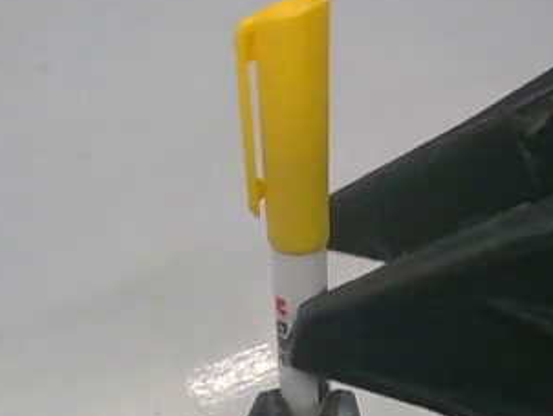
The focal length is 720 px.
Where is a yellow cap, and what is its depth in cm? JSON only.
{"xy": [281, 37], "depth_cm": 10.4}
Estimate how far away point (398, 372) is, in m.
0.12
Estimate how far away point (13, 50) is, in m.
0.43
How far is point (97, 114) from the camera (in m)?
0.42
